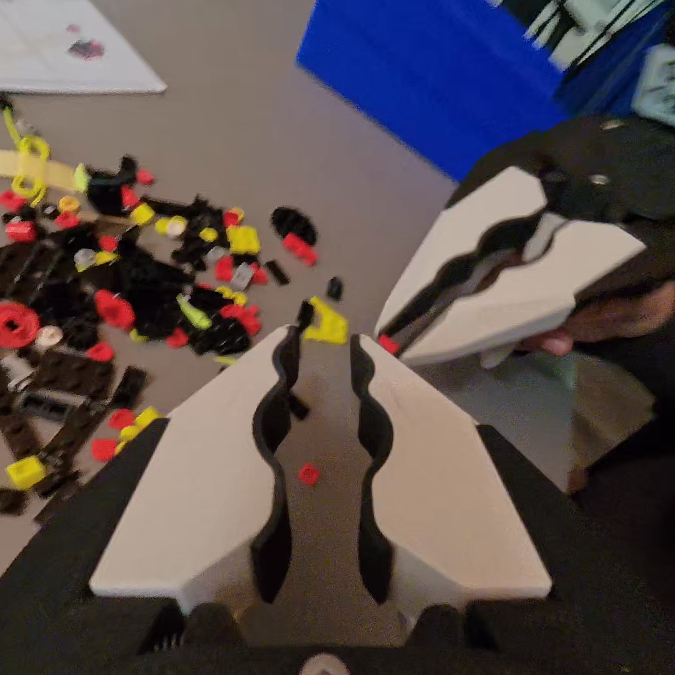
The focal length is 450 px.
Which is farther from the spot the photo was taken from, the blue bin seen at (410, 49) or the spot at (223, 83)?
the blue bin seen at (410, 49)
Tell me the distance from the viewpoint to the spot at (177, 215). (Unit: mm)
~243 millimetres
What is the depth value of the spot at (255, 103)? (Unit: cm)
~35.8 centimetres
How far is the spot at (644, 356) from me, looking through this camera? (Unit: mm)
~321 millimetres
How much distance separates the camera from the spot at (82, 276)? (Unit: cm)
~19.4 centimetres
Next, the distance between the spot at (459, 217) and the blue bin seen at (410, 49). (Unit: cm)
~29.0 centimetres
